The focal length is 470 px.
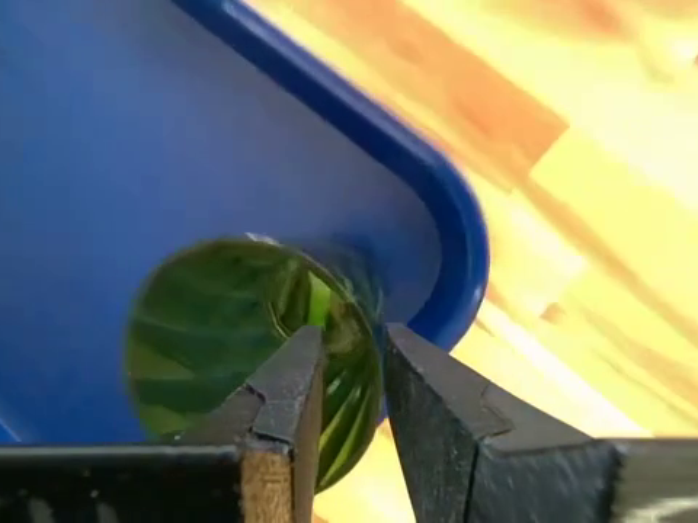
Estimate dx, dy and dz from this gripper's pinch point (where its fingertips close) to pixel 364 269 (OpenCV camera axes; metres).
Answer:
(0.006, -0.015, 0.146)

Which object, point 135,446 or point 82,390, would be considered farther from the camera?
point 82,390

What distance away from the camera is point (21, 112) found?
0.951 ft

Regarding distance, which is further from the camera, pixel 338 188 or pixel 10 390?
pixel 10 390

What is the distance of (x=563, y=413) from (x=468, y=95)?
0.165m

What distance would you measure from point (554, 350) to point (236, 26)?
0.230m

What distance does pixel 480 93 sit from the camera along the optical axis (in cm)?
23.2

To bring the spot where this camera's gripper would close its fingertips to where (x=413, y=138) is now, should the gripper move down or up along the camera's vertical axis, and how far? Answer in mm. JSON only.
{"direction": "up", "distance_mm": 75}

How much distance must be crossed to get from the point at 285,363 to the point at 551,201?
0.190 metres

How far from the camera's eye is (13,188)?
300 millimetres

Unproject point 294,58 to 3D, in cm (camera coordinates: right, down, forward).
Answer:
(-2.7, -10.0, 23.0)

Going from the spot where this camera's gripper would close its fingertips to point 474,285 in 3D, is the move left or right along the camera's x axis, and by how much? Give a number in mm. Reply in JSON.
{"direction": "right", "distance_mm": 56}

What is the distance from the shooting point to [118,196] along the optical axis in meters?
0.283

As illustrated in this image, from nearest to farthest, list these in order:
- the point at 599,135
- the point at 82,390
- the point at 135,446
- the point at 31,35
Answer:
the point at 135,446 → the point at 599,135 → the point at 31,35 → the point at 82,390

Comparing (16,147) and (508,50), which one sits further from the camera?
(16,147)

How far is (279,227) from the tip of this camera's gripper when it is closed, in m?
0.163

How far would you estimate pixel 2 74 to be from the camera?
11.36 inches

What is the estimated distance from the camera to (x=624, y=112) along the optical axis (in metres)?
0.220

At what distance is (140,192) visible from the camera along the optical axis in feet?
0.915

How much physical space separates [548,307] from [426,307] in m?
0.058

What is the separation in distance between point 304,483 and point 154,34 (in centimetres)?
27.3

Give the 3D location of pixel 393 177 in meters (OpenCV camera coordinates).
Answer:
(0.022, -0.043, 0.246)

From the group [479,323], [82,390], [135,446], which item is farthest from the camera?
[82,390]

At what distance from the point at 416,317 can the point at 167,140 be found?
0.175 meters

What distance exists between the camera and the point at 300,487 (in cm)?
6.6

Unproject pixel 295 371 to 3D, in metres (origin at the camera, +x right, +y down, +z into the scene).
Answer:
(-0.009, 0.018, 0.078)

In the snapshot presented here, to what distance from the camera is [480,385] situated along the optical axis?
0.249 ft
